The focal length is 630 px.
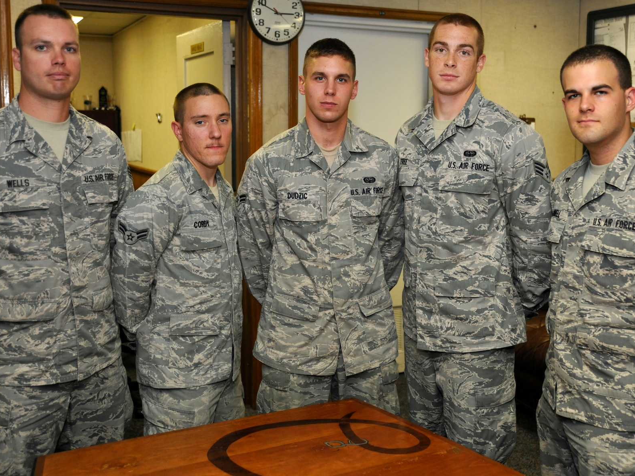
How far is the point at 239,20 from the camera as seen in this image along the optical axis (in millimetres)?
3959

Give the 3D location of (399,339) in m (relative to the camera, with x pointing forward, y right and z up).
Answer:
(4.75, 0.63, -0.77)

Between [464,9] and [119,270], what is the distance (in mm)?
3398

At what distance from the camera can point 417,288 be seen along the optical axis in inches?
92.7

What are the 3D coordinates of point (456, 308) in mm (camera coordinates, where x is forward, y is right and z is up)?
(2255, 504, -254)

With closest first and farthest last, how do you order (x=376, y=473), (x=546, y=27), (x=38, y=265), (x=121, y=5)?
(x=376, y=473), (x=38, y=265), (x=121, y=5), (x=546, y=27)

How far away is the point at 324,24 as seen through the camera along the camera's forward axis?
4149 millimetres

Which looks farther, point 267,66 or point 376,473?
point 267,66

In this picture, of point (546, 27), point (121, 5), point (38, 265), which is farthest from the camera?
point (546, 27)

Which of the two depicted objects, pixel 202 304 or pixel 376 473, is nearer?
pixel 376 473

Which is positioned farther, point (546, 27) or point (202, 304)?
point (546, 27)

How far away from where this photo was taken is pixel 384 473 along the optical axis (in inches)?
60.0

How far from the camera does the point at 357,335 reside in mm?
2343

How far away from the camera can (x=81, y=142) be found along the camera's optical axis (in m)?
2.30

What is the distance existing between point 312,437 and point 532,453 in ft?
6.98

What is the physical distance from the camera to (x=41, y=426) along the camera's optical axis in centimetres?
217

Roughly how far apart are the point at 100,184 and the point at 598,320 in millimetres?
1751

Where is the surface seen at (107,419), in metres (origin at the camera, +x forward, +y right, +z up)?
(2.35, -0.78, -0.68)

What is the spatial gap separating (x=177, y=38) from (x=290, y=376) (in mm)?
3865

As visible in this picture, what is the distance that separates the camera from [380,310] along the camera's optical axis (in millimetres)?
2397

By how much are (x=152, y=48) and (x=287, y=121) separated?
352cm

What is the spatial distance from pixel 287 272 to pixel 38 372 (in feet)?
3.02

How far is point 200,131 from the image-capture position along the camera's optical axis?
7.70ft
